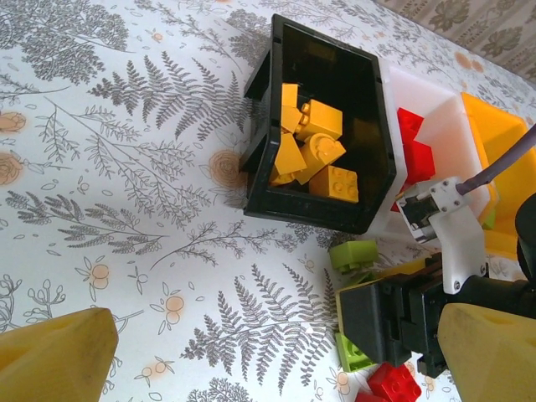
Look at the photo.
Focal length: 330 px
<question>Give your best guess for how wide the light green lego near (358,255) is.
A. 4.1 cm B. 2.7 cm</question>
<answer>B</answer>
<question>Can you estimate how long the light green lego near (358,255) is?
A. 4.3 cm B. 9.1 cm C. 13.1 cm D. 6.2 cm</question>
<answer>A</answer>
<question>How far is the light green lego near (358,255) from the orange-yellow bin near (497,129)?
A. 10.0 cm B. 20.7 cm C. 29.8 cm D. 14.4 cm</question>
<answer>C</answer>
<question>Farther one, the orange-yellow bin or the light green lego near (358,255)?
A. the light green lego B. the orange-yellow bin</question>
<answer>B</answer>
